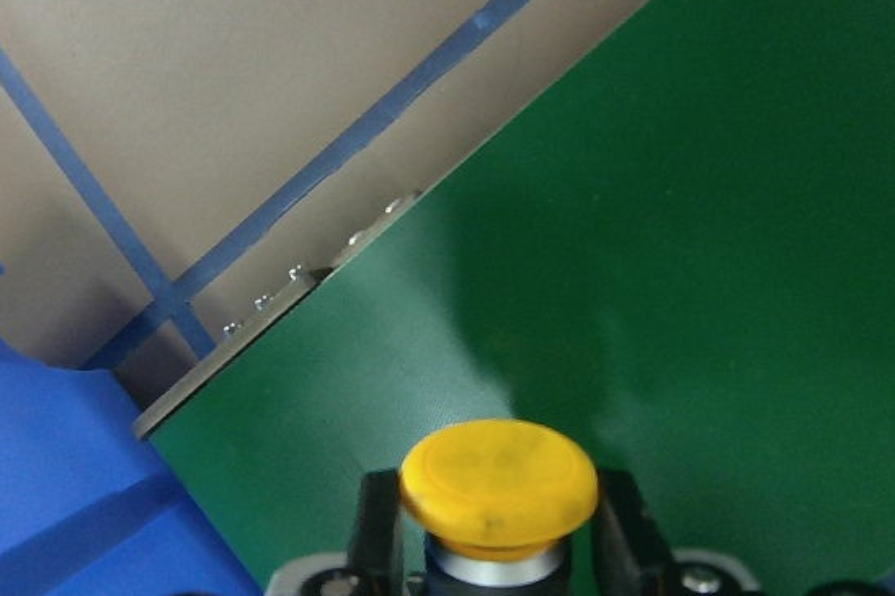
Operator: With the least rotation, the arm should get the blue bin at 51,524 off the edge of the image. Should the camera yaw left or right?
Robot: right
Operator: Does the right side of the frame lie nearer to the blue bin at 51,524 than the left side does?
Robot: no
